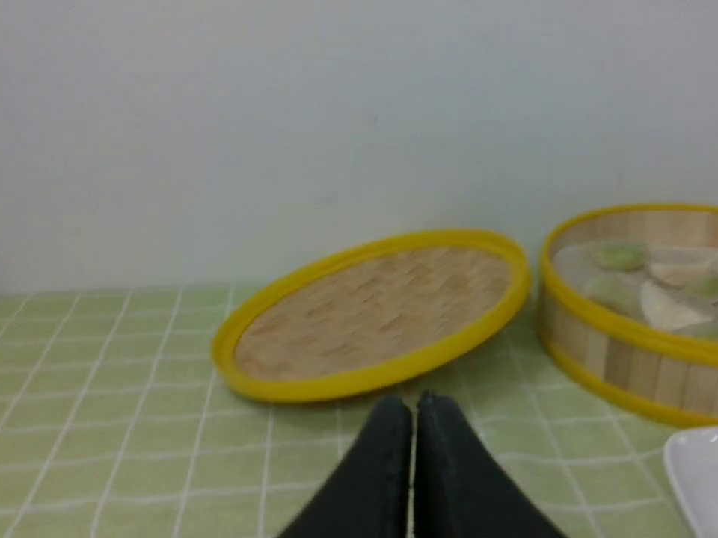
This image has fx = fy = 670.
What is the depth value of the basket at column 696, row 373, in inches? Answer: roughly 17 in
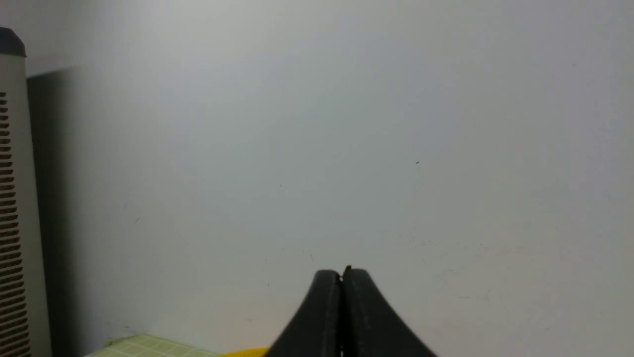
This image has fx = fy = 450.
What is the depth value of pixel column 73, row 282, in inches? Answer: roughly 43 in
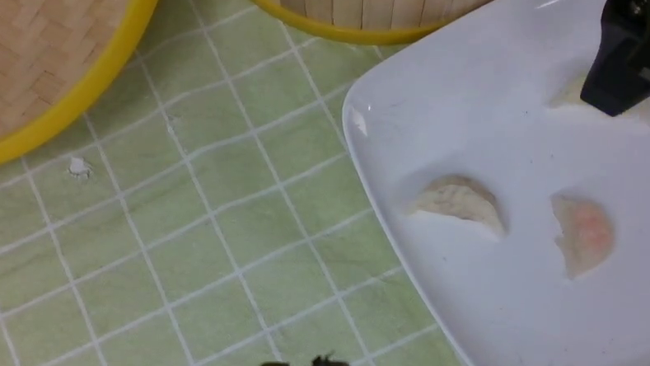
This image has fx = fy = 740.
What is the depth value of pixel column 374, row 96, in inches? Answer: roughly 18 in
